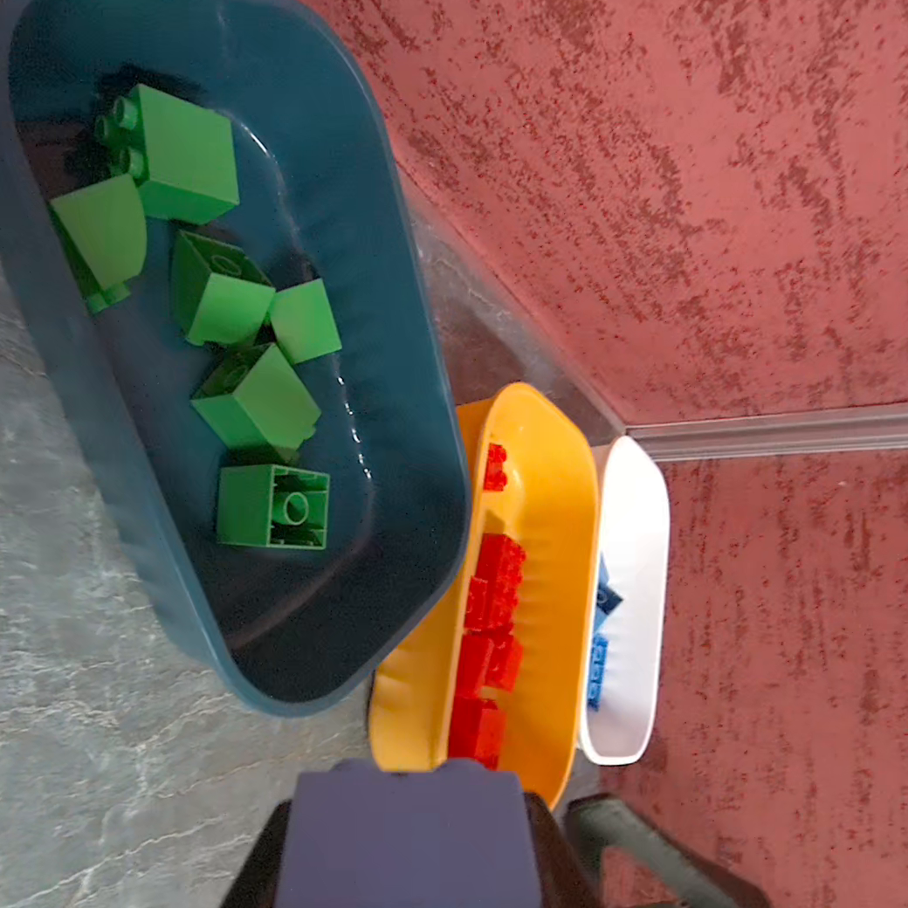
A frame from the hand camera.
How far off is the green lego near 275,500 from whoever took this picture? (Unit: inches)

9.8 inches

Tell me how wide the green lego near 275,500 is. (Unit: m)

0.047 metres

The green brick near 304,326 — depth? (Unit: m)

0.278 metres

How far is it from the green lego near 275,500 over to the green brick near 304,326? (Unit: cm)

8.2 centimetres

